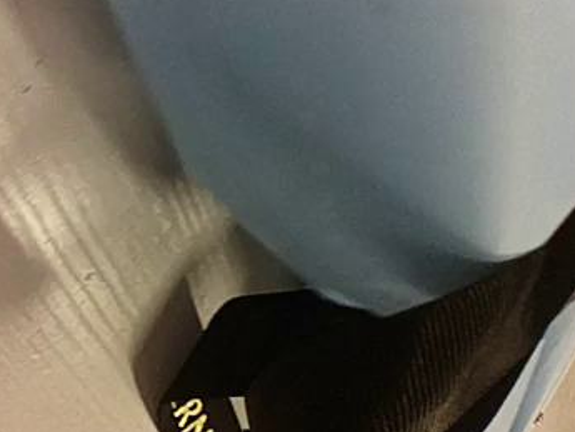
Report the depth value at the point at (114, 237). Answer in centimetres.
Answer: Approx. 13.1 centimetres
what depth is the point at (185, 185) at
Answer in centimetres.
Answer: Approx. 14.2 centimetres
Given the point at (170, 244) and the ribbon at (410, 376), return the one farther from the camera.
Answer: The point at (170, 244)
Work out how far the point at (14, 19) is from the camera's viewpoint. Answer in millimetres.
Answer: Approx. 101 millimetres
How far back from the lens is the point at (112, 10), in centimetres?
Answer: Approx. 11.5 centimetres
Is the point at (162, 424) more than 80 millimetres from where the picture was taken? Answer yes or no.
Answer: Yes
